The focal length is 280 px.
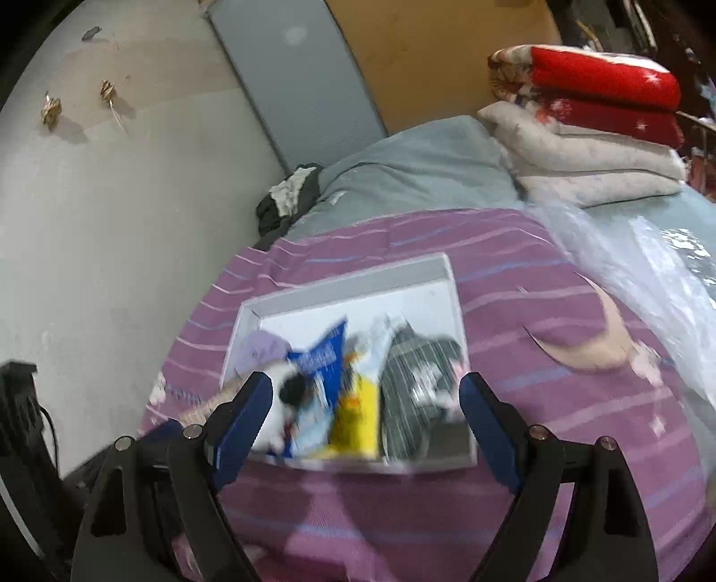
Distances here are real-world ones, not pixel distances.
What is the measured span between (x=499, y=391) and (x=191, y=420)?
0.937 ft

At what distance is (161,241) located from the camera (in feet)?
1.581

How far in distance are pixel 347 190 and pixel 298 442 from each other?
580mm

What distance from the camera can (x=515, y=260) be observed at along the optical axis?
0.868 feet

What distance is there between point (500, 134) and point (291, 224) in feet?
2.152

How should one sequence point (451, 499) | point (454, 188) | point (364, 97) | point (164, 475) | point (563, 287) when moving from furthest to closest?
point (364, 97)
point (454, 188)
point (563, 287)
point (451, 499)
point (164, 475)

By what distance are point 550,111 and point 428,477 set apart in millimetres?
649

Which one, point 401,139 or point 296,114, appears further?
point 296,114

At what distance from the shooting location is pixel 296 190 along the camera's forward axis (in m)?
0.819

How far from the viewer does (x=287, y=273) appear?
0.427 metres

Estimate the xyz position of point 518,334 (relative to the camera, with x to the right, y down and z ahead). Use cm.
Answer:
(13.2, 2.9, 21.0)

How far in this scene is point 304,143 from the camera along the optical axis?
0.920 meters

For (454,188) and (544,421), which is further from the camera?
(454,188)

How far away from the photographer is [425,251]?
14.03 inches

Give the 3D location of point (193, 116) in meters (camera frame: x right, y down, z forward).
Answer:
(-0.506, -0.545, 0.554)

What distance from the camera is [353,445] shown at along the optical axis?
17.7 centimetres

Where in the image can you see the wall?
(111,202)

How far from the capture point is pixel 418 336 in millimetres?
224
